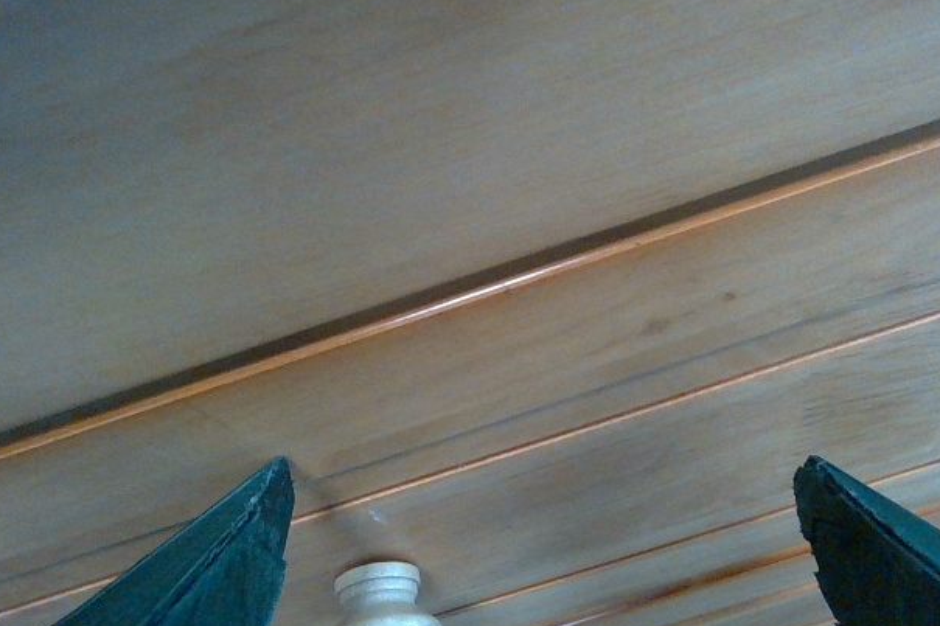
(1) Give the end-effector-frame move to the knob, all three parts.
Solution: The three-part move needed to put the fingertips on the knob is 28 mm left, 46 mm down and 4 mm forward.
